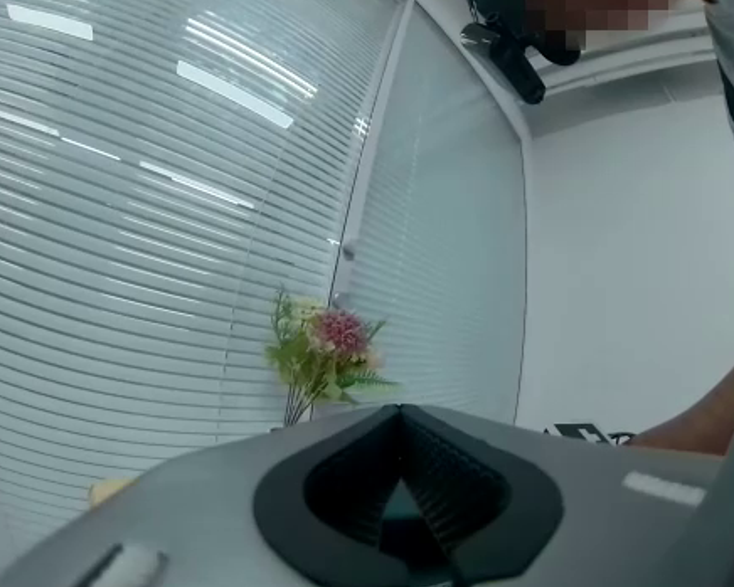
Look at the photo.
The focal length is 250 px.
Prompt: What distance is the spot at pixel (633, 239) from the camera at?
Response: Its depth is about 894 mm.

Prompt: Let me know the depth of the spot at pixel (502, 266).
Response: About 989 mm from the camera.

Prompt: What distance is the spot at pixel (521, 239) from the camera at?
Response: Roughly 1171 mm from the viewpoint.

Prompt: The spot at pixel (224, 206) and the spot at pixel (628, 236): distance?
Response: Estimated: 1712 mm.

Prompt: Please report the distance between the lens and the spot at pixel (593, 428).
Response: The camera is 171 mm from the spot at pixel (593, 428).

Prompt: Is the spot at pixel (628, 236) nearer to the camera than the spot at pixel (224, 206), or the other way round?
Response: The spot at pixel (224, 206) sits closer.

